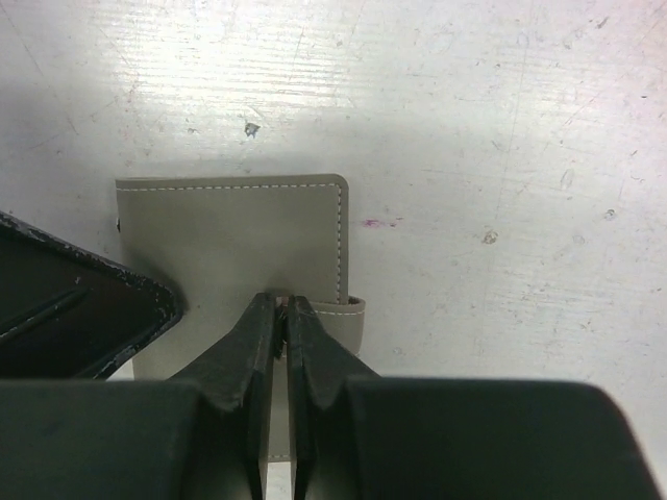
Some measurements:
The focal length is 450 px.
The distance from the camera to point 636,416 is 20 cm.
The photo places point 557,169 at a depth of 17 cm.
The depth of point 73,127 is 15 cm.
The range from the camera to point 24,175 is 15 cm.
